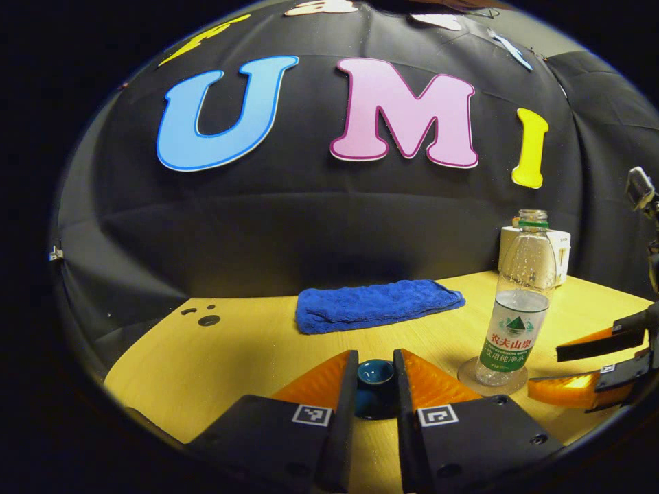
1. What distance separates the point at (484, 385) from the point at (320, 333)? Answer in inches. Answer in a sentence.
Taking depth into account, the point at (484, 385) and the point at (320, 333) are 10.8 inches apart.
2. Can you see whether the point at (407, 353) or the point at (294, 221) is farther from the camera? Answer in a sentence.
Measured from the camera, the farther of the point at (407, 353) and the point at (294, 221) is the point at (294, 221).
3. Depth to the point at (484, 385), please. Answer in inches. Answer in a sentence.
Looking through the camera, the point at (484, 385) is about 6.1 inches away.
